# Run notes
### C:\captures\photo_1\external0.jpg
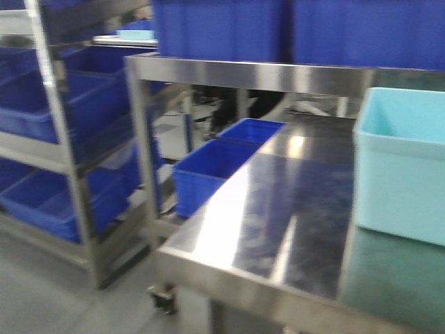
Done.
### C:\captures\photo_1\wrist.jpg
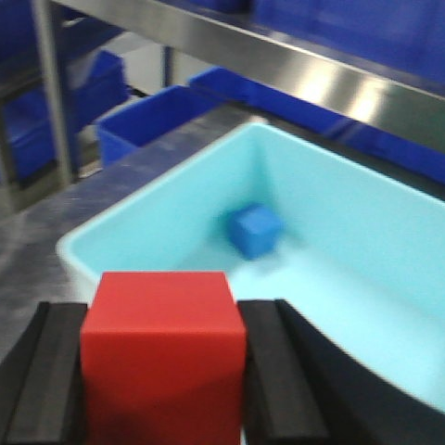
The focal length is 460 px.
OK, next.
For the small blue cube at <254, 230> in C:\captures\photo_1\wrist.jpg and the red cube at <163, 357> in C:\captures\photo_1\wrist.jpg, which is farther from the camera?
small blue cube
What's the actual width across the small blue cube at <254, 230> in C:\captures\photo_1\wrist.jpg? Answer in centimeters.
5.2
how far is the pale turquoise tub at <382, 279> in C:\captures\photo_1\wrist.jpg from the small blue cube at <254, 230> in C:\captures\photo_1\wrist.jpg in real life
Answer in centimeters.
11.8
